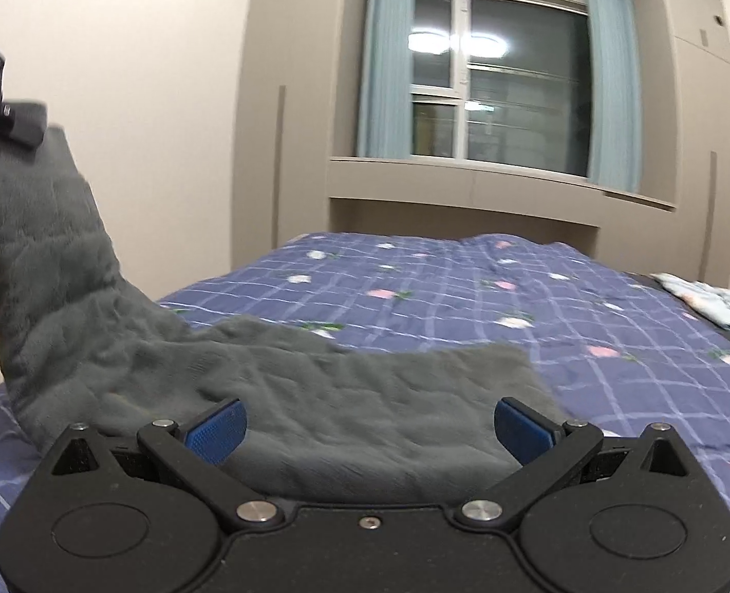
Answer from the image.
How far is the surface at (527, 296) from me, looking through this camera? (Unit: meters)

Depth: 0.675 meters.

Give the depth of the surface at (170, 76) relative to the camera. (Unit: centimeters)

Looks like 126.5 centimeters.

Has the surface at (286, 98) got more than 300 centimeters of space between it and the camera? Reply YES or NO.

NO

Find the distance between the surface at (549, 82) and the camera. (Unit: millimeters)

2132 millimeters or so.

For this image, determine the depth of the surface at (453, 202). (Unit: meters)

Depth: 1.748 meters.

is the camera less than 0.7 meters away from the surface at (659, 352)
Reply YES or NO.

YES

